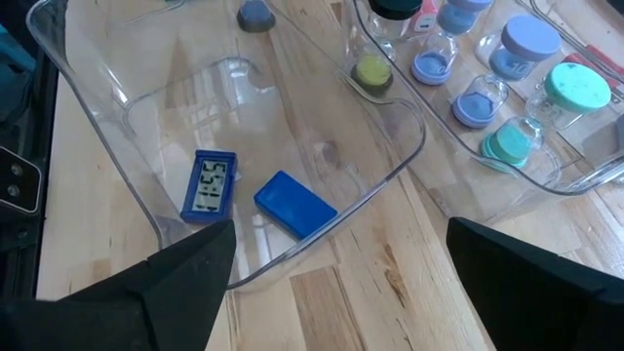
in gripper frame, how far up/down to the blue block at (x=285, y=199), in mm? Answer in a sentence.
The gripper's vertical error to the blue block at (x=285, y=199), expressed in its own frame, is 52mm down.
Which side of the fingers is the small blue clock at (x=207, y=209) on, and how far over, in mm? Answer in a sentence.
I need to move sideways to line up with the small blue clock at (x=207, y=209), and the move is 99mm to the left.
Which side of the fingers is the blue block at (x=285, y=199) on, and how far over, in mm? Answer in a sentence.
I need to move sideways to line up with the blue block at (x=285, y=199), and the move is 38mm to the left.
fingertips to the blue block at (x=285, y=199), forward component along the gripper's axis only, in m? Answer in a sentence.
Counting only the direction the gripper points, the blue block at (x=285, y=199) is ahead of the jaw tips by 0.138m.
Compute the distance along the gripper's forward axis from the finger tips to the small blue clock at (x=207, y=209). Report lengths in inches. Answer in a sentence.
The forward offset of the small blue clock at (x=207, y=209) from the gripper's fingertips along the tool axis is 5.1in.
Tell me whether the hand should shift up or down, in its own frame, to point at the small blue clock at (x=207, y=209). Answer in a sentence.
For pointing at the small blue clock at (x=207, y=209), the required vertical shift in the end effector's frame is down.
